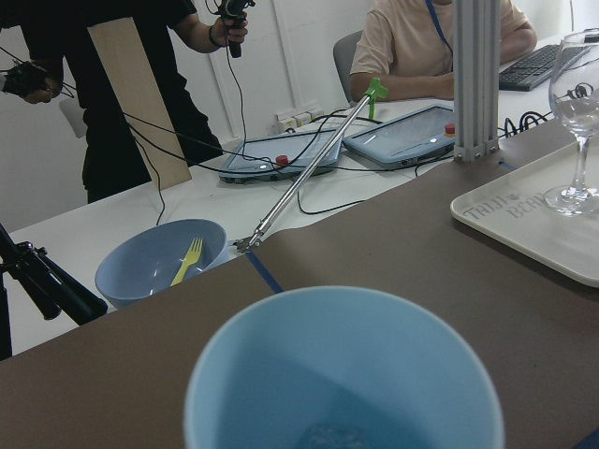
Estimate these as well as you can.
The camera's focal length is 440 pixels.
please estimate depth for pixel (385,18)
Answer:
138.3 cm
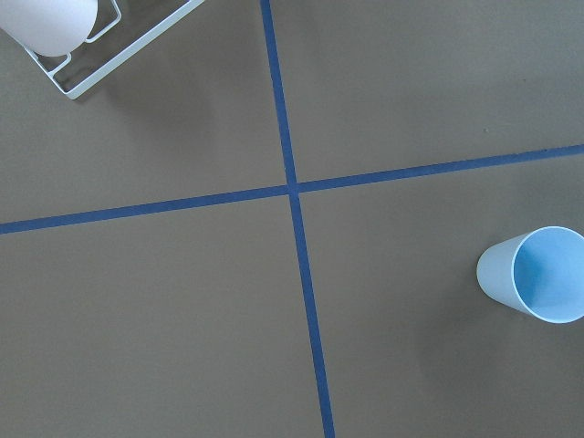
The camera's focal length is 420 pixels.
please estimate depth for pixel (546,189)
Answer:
43.4 cm
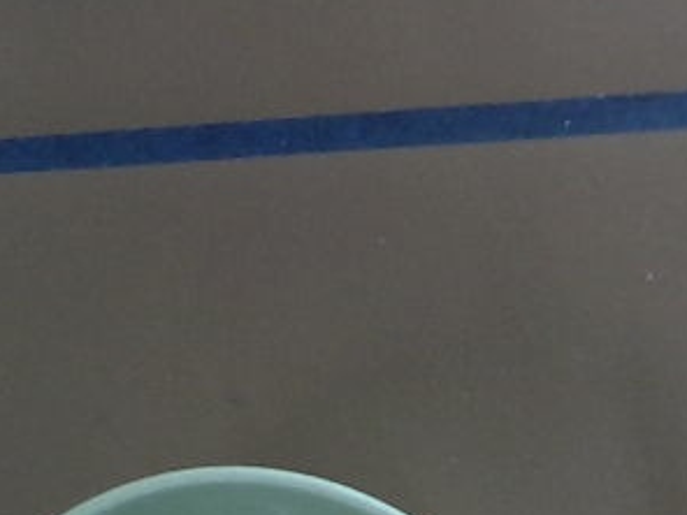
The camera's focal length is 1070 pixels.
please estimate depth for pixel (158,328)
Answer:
27.1 cm
